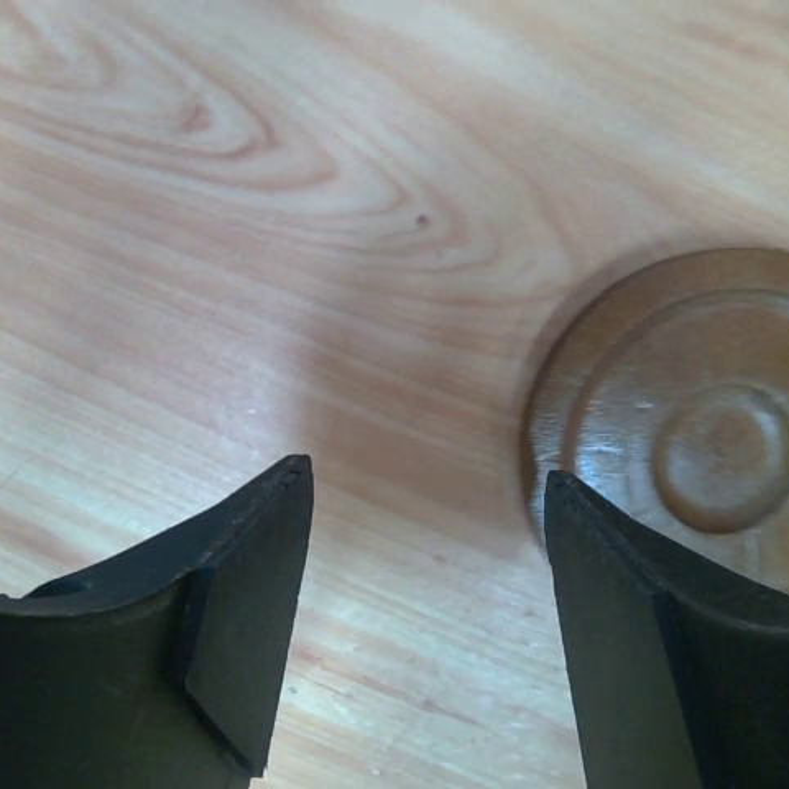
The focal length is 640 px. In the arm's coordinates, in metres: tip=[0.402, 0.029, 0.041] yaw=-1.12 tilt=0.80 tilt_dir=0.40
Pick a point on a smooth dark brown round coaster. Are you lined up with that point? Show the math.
Smooth dark brown round coaster: at (735, 395)
Spot straight below the gripper: (422, 462)
Gap right in the picture ≈ 0.084 m
Gap up in the picture ≈ 0.020 m
Picture right, in the arm's axes = (cos(yaw), sin(yaw)) = (cos(-1.12), sin(-1.12)) = (0.436, -0.900)
Picture up, in the arm's axes = (-sin(yaw), cos(yaw)) = (0.900, 0.436)
Move = gap right · picture right + gap up · picture up = 0.084 · (0.436, -0.900) + 0.020 · (0.900, 0.436) = (0.055, -0.067) m
Goal = tip + move = (0.402, 0.029) + (0.055, -0.067) = (0.457, -0.038) m
Length of the move = √(0.055² + (-0.067)²) = 0.087 m
Lined up (within 0.02 m)? 0.087 ≥ 0.02, so no
